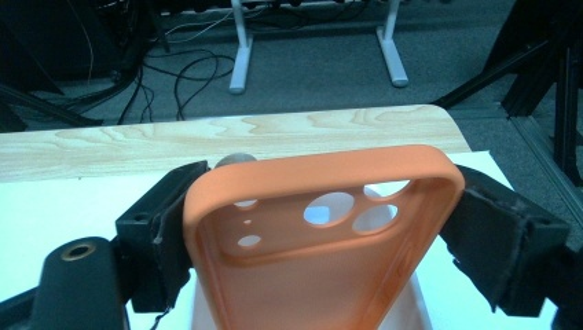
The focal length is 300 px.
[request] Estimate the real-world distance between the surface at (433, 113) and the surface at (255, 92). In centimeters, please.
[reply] approximately 111.0 cm
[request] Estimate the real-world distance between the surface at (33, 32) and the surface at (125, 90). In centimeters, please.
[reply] approximately 38.1 cm
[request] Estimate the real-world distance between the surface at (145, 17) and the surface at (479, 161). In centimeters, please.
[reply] approximately 185.1 cm
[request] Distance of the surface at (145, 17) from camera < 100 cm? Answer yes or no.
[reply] no
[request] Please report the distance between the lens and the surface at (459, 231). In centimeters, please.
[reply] approximately 8.3 cm
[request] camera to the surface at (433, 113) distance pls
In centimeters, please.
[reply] approximately 35.5 cm
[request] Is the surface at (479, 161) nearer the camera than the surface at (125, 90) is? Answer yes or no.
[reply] yes
